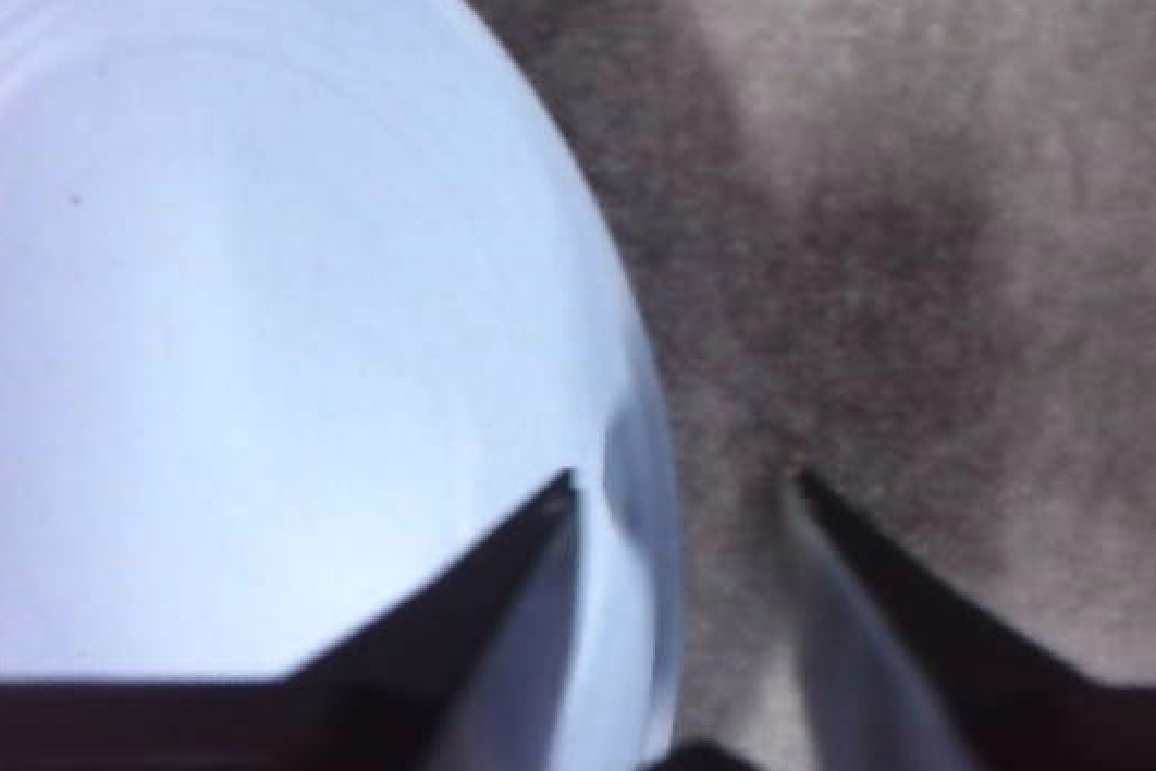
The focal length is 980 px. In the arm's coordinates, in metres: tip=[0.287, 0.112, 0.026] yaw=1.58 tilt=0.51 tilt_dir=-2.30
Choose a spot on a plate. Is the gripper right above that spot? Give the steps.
Plate: pixel (234, 221)
Where the gripper would land: (734, 510)
Offset right in the picture ≈ -0.075 m
Offset up in the picture ≈ 0.040 m
Picture right, in the arm's axes = (cos(yaw), sin(yaw)) = (cos(1.58), sin(1.58)) = (-0.009, 1.000)
Picture up, in the arm's axes = (-sin(yaw), cos(yaw)) = (-1.000, -0.009)
Move = offset right * picture right + offset up * picture up = -0.075 * (-0.009, 1.000) + 0.040 * (-1.000, -0.009) = (-0.039, -0.075) m
New position = tip + move = (0.287, 0.112) + (-0.039, -0.075) = (0.248, 0.037) m
Distance to move = sqrt((-0.039)^2 + (-0.075)^2) = 0.085 m
Lined up (within 0.02 m)? 0.085 >= 0.02, so no
